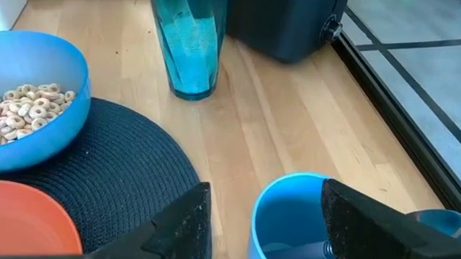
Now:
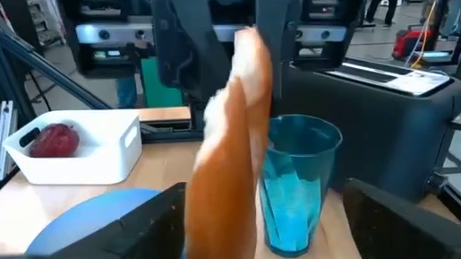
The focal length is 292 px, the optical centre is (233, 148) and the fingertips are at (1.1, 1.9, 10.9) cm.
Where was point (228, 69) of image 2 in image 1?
out of view
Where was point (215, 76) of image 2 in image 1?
out of view
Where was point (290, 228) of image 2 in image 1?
[191, 69]
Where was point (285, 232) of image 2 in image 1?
[187, 74]
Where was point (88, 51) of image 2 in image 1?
out of view
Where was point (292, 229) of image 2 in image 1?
[192, 71]
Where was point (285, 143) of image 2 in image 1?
out of view
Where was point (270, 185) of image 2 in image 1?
[166, 27]
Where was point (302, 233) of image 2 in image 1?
[202, 75]
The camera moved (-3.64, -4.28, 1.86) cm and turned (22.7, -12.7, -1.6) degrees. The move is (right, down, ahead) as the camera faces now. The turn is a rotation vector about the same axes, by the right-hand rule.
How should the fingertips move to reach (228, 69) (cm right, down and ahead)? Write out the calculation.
Same point in image 1: out of view, so can't triangulate
Depth ≈ 13.6 cm
Right of the camera = (x - centre x) · depth / focal length = (228 - 233) · 13.6 / 292 = -0.2 cm
Down from the camera = (y - centre y) · depth / focal length = (69 - 148) · 13.6 / 292 = -3.7 cm
Offset = (right, down, depth) - fingertips = (-0.2, -3.7, 13.6) - (1.1, 1.9, 10.9) = (-1.3, -5.6, 2.7) cm
Is that point where the fingertips would close? no
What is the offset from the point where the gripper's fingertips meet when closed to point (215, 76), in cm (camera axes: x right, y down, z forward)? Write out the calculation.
Same point in image 1: out of view, so can't triangulate
Depth ≈ 13.7 cm
Right of the camera = (x - centre x) · depth / focal length = (215 - 233) · 13.7 / 292 = -0.8 cm
Down from the camera = (y - centre y) · depth / focal length = (76 - 148) · 13.7 / 292 = -3.4 cm
Offset = (right, down, depth) - fingertips = (-0.8, -3.4, 13.7) - (1.1, 1.9, 10.9) = (-1.9, -5.3, 2.8) cm
Is that point where the fingertips would close? no
